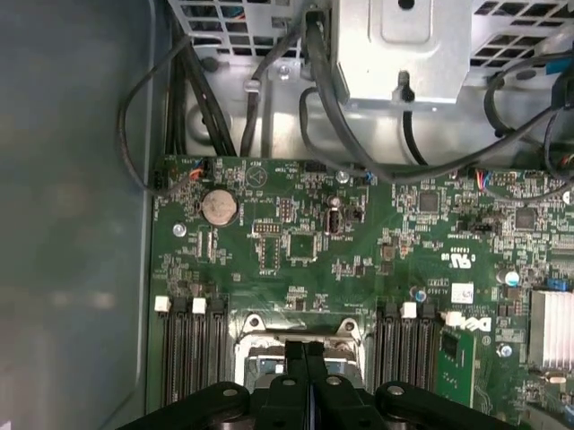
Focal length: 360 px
[request] Estimate the camera's range to the glossy green board near (296, 242).
1: 356 millimeters
2: 209 millimeters
3: 123 millimeters
4: 604 millimeters
[reply] 2: 209 millimeters
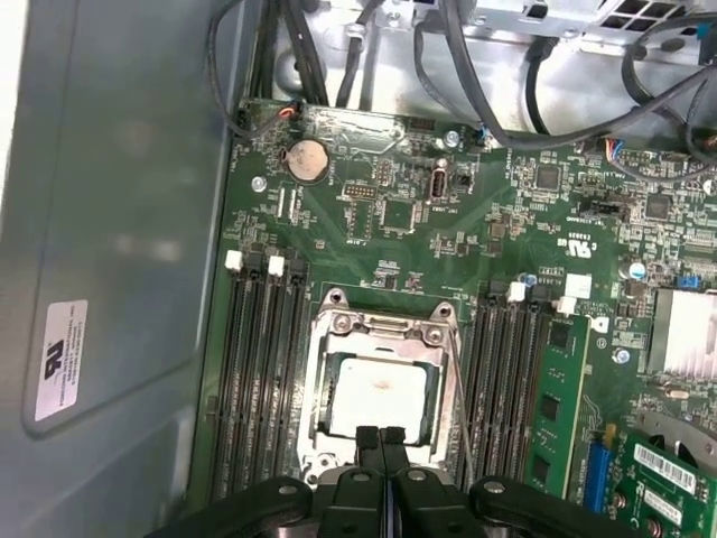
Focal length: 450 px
[request] Estimate the camera's range to the cpu cover near (376, 326).
1: 220 millimeters
2: 104 millimeters
[reply] 1: 220 millimeters
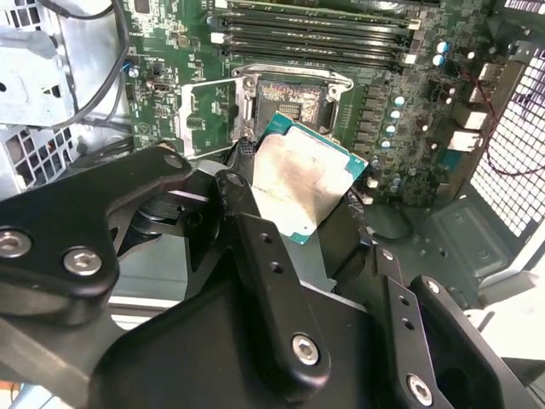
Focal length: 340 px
[request] Estimate the camera's range to the cpu cover near (209, 112).
1: 188 millimeters
2: 302 millimeters
[reply] 2: 302 millimeters
